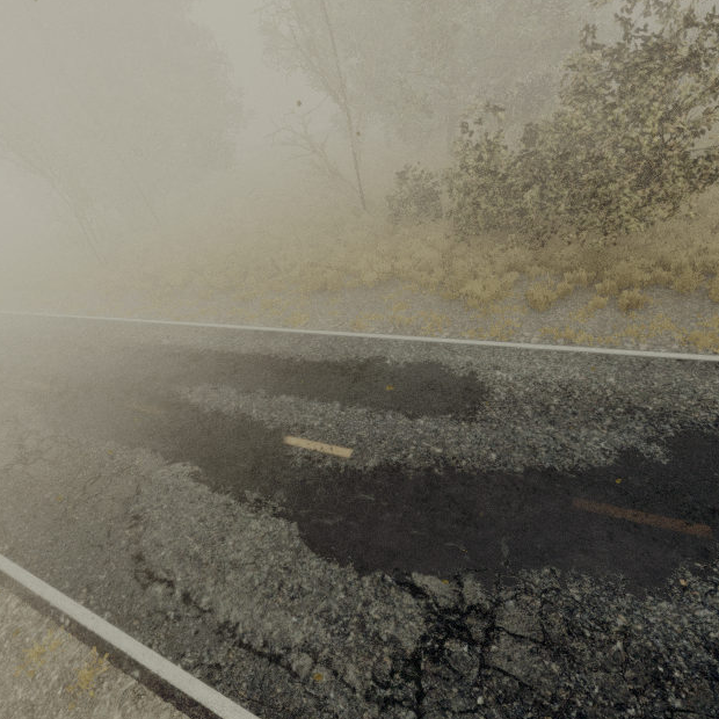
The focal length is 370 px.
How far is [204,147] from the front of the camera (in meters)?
24.7

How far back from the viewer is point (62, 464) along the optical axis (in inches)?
324

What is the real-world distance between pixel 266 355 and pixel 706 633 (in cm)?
902

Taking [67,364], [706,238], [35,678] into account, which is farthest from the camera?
[67,364]

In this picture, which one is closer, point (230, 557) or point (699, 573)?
point (699, 573)

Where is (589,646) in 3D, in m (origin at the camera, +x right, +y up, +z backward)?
(2.51, -3.13, -4.12)

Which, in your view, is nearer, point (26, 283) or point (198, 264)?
point (198, 264)

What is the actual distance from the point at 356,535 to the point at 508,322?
6.11 m

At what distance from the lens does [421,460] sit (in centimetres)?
632

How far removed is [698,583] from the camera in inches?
170

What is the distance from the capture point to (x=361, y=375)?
27.6 feet

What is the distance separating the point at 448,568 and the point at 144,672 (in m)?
4.25

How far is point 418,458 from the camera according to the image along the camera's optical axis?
6365mm

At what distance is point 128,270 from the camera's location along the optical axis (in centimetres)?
1865

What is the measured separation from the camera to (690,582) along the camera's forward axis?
4343 mm

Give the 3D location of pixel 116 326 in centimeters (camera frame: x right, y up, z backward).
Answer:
(-889, 122, -1346)

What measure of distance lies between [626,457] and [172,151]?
30263mm

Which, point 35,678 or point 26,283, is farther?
point 26,283

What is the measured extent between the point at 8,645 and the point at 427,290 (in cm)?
1122

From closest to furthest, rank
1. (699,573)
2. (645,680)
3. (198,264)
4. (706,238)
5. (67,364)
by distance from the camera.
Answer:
(645,680) < (699,573) < (706,238) < (67,364) < (198,264)

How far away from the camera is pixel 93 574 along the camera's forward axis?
6.11 metres

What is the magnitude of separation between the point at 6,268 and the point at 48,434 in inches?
924

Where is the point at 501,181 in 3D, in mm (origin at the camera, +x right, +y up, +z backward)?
(3782, 4756, -9875)
